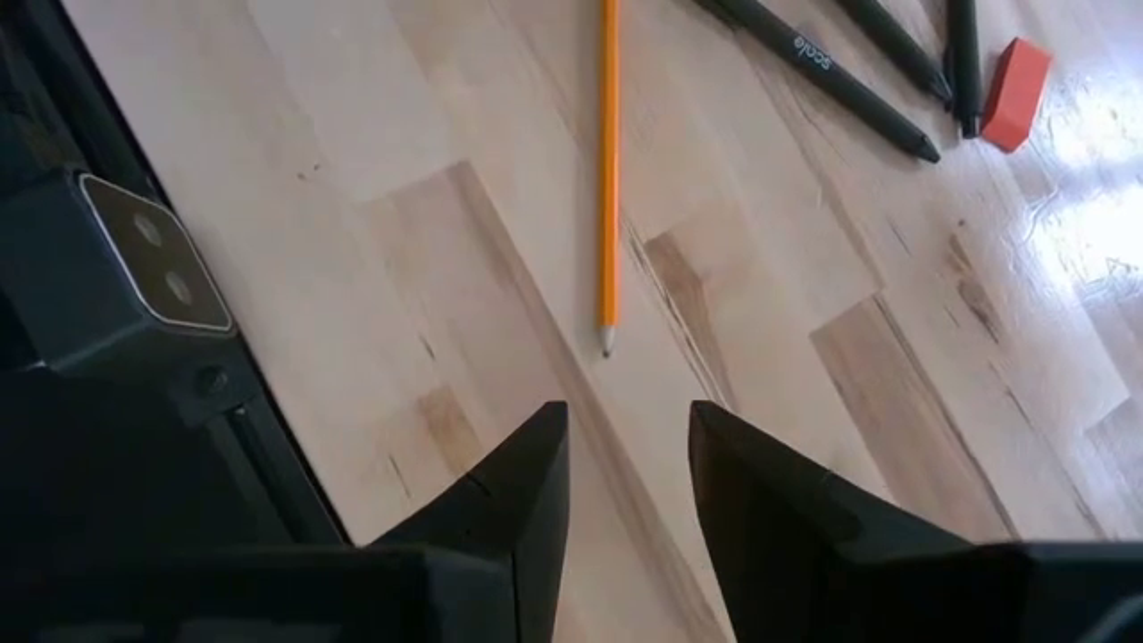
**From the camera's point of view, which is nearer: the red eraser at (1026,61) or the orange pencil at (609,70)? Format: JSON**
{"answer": "orange pencil"}

